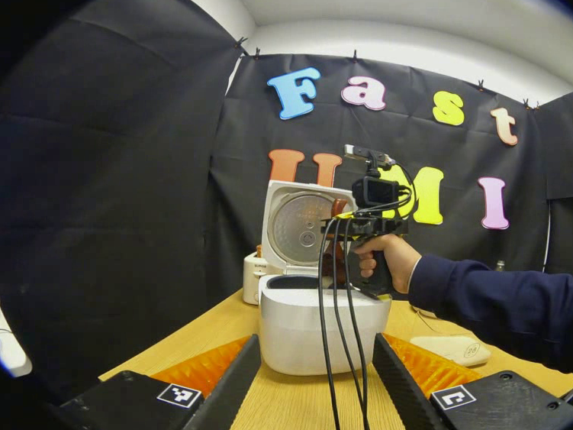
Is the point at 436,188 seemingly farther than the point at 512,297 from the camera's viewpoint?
Yes

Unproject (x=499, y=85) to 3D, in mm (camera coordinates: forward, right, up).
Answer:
(808, 1172, 925)

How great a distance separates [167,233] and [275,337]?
71.2cm

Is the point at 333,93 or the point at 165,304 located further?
the point at 333,93

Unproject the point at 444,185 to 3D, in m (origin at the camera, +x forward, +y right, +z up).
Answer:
(0.898, 0.680, 0.163)

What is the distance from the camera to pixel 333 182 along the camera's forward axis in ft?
3.295

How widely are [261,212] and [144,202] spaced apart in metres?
0.481

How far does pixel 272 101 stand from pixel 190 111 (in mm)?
395

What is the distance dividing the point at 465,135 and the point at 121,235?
4.926 feet

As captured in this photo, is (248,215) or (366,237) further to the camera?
(248,215)

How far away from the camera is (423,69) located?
948 mm

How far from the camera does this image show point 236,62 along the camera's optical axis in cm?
107.4

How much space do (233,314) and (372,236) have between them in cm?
46.8

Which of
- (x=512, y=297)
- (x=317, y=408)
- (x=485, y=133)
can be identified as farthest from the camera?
(x=485, y=133)

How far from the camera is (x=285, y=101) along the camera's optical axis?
1.055 metres

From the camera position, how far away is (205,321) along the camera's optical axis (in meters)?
0.546

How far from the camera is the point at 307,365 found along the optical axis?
0.331 m

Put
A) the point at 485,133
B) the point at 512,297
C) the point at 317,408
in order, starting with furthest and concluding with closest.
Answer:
the point at 485,133 → the point at 317,408 → the point at 512,297

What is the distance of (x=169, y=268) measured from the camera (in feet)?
2.858

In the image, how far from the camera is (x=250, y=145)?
105.8cm

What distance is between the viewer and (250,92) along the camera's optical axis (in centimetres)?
107.8

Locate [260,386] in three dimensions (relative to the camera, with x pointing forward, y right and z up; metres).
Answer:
(0.304, -0.058, -0.312)

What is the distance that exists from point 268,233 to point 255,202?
46.9 centimetres
